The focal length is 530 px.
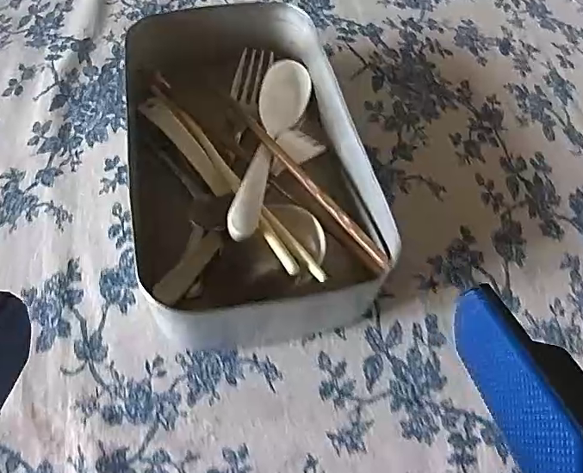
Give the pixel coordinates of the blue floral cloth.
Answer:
[503, 40]

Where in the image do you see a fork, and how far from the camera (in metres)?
(249, 70), 0.348 metres

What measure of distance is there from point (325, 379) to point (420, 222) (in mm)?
114

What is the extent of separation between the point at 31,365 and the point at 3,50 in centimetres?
26.5

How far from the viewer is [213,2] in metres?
0.41

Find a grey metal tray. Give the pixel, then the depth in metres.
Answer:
(344, 128), 0.294 metres

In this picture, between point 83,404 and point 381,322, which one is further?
point 381,322

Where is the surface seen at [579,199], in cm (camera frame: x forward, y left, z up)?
(33.5, -20.4, 1.9)

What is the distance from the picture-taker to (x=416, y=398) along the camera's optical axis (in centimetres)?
26.3

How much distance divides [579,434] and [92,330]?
245 millimetres

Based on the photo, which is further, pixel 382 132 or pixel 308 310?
pixel 382 132

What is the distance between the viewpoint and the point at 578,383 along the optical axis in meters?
0.09

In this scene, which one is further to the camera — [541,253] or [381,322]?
[541,253]

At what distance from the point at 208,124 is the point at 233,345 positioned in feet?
0.49

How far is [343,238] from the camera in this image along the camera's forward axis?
0.901 ft

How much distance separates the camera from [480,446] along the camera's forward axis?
0.821 ft

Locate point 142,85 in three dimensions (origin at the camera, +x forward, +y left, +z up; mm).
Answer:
(334, 100, 100)

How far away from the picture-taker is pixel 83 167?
0.32m

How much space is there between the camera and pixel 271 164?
0.990 feet

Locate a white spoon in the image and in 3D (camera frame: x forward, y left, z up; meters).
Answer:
(269,126), at (0.324, 0.013, 0.068)

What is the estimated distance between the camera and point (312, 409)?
10.10 inches
